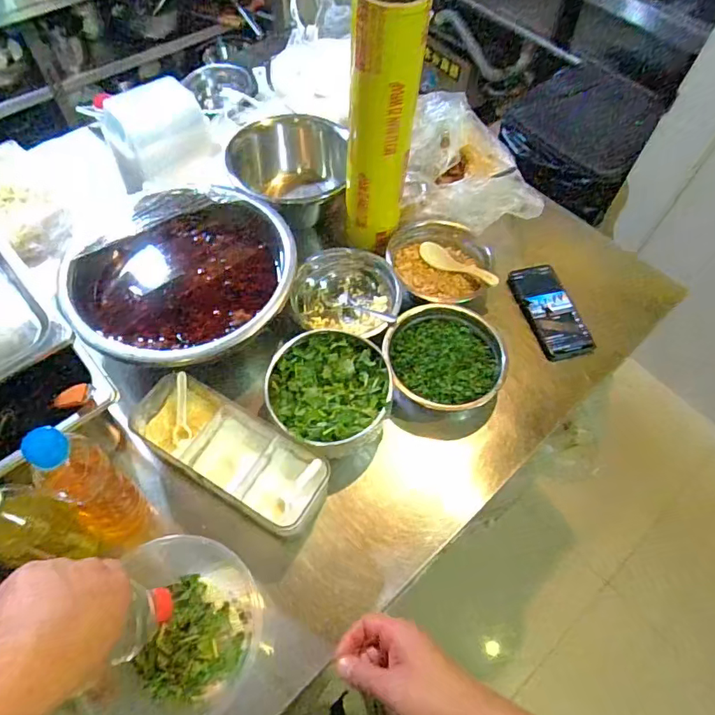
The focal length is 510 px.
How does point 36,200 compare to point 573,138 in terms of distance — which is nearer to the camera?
point 36,200

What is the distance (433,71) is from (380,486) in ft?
7.327

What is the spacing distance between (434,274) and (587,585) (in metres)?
1.074

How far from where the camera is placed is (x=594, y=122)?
151.2cm

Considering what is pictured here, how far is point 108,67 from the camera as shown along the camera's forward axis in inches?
73.48

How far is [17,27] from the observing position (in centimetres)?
161.9

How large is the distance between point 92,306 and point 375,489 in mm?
455

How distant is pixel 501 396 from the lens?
2.316ft

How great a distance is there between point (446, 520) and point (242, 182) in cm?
60.3

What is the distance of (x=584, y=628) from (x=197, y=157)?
154.8 cm

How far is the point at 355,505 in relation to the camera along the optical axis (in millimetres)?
624

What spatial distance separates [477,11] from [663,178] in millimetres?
1182

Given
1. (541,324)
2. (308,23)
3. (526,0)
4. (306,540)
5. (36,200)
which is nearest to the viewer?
(306,540)

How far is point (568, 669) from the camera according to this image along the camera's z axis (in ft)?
4.900

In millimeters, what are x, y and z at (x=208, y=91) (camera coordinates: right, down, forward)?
(-345, -618, 1185)

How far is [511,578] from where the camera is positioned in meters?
1.498

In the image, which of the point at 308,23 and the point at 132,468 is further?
the point at 308,23

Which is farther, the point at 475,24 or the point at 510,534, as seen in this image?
the point at 475,24

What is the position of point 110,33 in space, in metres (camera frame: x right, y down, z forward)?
(-0.875, -1.148, 1.808)

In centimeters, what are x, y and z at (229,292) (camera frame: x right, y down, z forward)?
(-18.2, -9.3, 72.3)

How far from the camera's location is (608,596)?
135.7 cm

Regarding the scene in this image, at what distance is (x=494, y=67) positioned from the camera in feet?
6.900

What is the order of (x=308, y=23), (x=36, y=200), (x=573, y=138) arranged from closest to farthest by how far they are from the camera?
(x=36, y=200), (x=308, y=23), (x=573, y=138)
